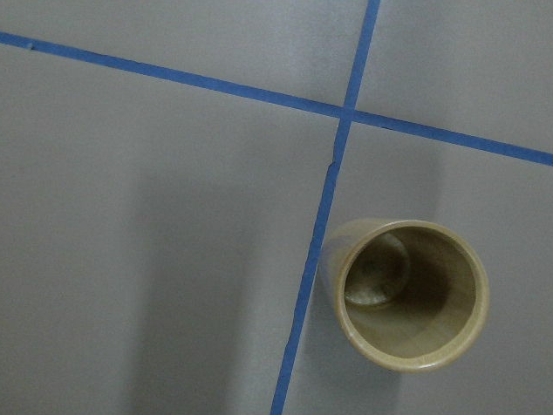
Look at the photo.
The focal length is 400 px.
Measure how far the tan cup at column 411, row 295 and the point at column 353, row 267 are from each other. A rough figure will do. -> 0.05 metres
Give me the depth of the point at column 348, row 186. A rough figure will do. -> 0.34 metres
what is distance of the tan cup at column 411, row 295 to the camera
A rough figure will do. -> 0.32 metres
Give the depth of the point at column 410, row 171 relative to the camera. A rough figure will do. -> 0.34 metres
